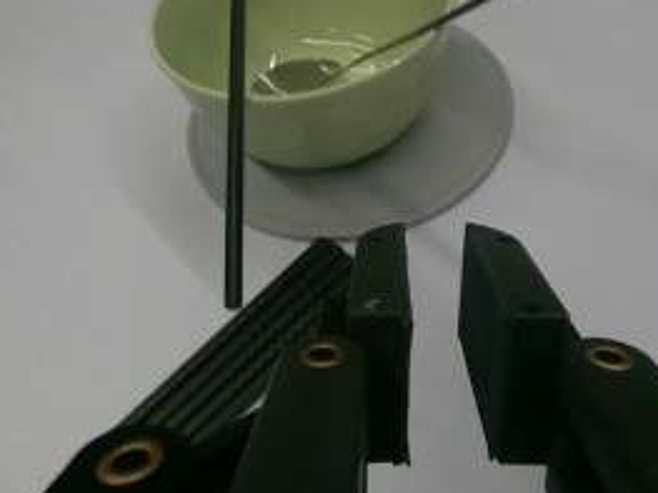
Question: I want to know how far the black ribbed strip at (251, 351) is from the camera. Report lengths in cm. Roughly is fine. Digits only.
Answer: 20

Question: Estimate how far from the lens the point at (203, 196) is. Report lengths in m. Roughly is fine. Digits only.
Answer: 0.26

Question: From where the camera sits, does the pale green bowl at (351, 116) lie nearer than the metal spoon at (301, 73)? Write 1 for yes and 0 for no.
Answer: 1

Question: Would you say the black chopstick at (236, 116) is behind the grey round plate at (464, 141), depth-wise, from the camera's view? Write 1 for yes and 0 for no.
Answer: 0

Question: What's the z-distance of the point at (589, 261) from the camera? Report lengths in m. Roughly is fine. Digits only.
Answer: 0.21

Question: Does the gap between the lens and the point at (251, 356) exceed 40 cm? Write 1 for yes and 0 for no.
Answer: 0

